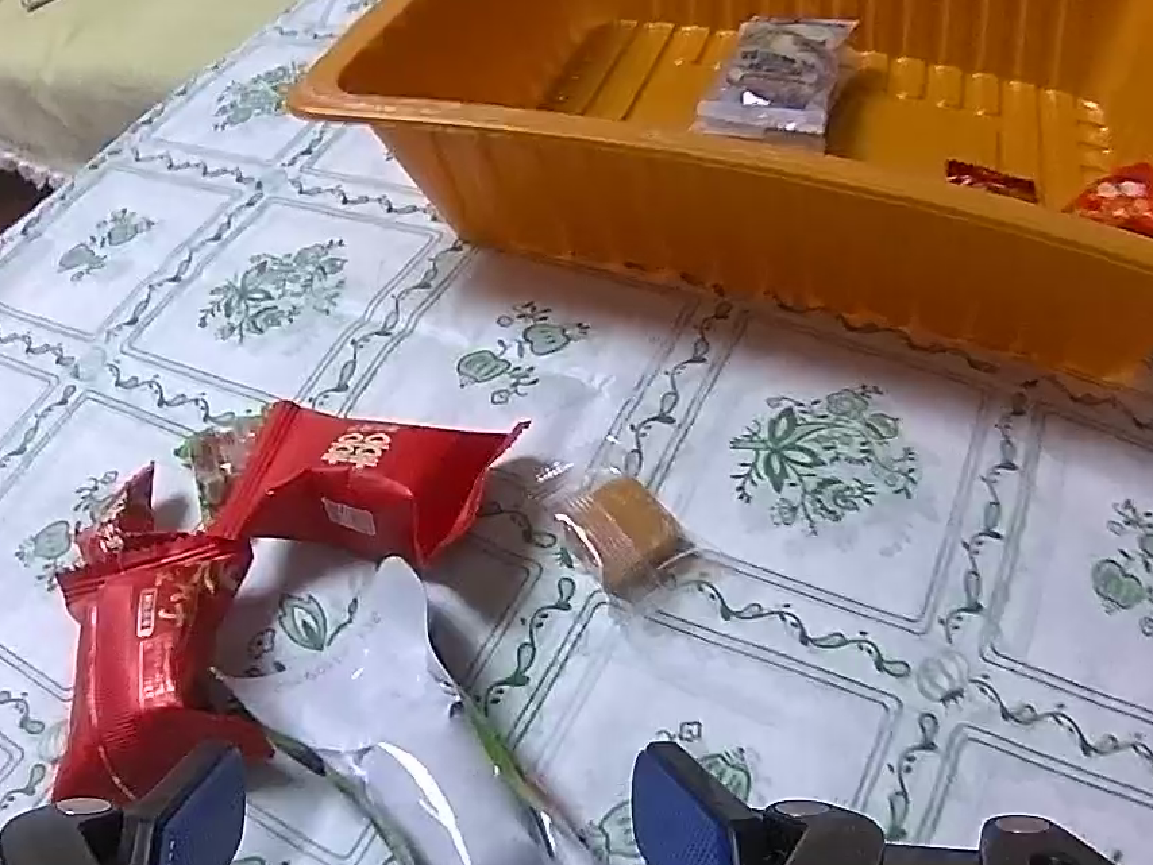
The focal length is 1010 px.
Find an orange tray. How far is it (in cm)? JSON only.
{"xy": [532, 70], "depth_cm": 35.6}
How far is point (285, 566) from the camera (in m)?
0.250
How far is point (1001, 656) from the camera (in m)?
0.198
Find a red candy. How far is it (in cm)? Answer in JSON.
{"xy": [374, 491], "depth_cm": 22.5}
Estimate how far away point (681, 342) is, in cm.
26.9
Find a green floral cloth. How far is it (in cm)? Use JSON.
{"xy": [967, 589], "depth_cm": 20.9}
